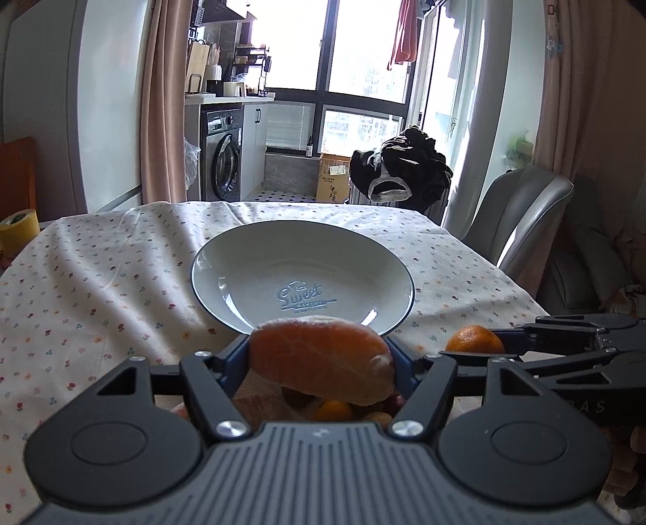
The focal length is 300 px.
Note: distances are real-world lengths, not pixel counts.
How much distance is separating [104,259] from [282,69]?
9.134ft

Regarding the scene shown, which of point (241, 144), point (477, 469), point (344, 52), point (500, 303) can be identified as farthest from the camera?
point (344, 52)

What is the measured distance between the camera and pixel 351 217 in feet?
1.64

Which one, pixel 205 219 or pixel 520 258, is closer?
pixel 205 219

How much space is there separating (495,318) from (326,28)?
285.5cm

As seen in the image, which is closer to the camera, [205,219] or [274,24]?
[205,219]

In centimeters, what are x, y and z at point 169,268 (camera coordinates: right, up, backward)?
(-16.8, 0.1, -30.7)

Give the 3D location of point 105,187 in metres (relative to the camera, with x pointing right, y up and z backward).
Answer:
(-0.730, 0.279, -0.807)

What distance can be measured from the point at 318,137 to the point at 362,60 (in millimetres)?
862

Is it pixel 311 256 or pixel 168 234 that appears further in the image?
pixel 168 234

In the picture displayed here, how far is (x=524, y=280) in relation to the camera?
1097 millimetres

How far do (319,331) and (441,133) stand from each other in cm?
178.6

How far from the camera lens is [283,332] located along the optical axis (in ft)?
0.43

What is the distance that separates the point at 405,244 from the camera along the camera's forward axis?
430mm

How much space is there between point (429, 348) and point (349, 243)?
15.4 cm

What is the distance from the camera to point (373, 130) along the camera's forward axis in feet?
8.52

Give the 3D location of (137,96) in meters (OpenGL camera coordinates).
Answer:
(-0.680, 0.646, -0.831)

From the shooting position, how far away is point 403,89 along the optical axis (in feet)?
7.53

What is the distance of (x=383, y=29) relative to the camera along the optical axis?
1.98m

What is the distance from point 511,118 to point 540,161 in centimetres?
24.0

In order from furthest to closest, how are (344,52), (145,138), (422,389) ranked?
(344,52)
(145,138)
(422,389)

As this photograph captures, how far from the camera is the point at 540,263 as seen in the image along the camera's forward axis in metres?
1.06

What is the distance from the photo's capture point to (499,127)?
1.03 m
